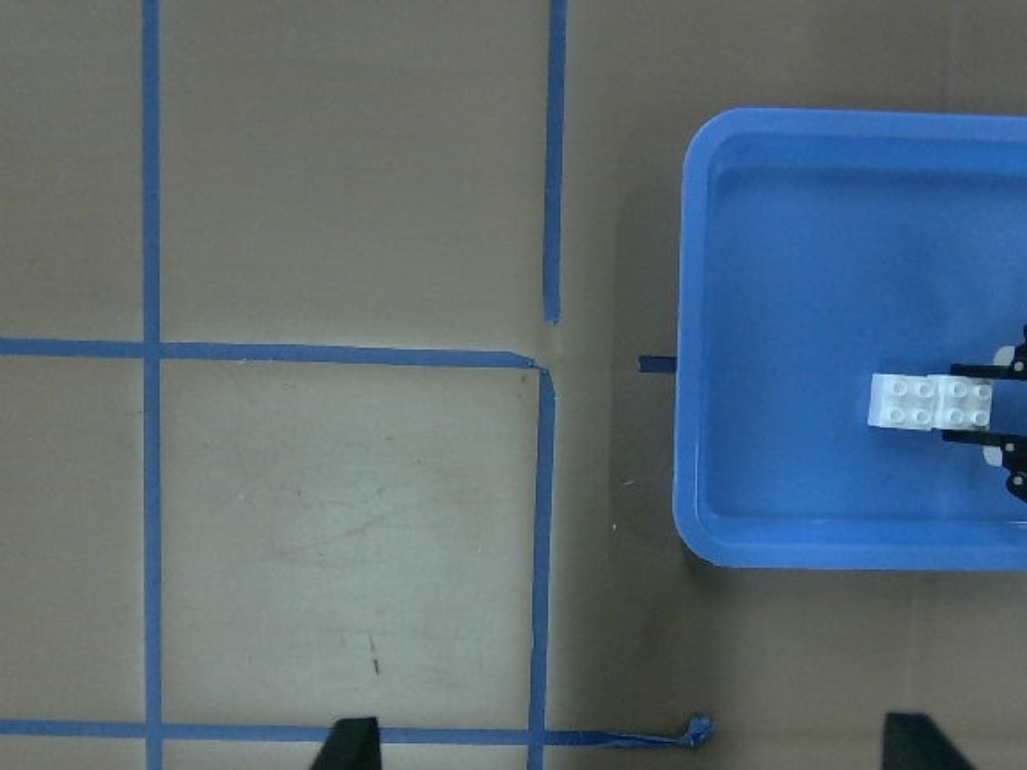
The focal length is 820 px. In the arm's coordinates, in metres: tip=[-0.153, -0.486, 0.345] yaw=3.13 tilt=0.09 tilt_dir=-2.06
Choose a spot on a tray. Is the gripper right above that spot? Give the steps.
Tray: pixel (861, 243)
Where the gripper would land: (574, 500)
Offset right in the image ≈ 0.179 m
Offset up in the image ≈ 0.155 m
Image right, in the arm's axes = (cos(yaw), sin(yaw)) = (cos(3.13), sin(3.13)) = (-1.000, 0.012)
Image up, in the arm's axes = (-sin(yaw), cos(yaw)) = (-0.012, -1.000)
Move = offset right * image right + offset up * image up = 0.179 * (-1.000, 0.012) + 0.155 * (-0.012, -1.000) = (-0.181, -0.153) m
New position = tip + move = (-0.153, -0.486) + (-0.181, -0.153) = (-0.334, -0.639) m
Distance to move = sqrt((-0.181)^2 + (-0.153)^2) = 0.237 m
Lined up (within 0.02 m)? 0.237 >= 0.02, so no
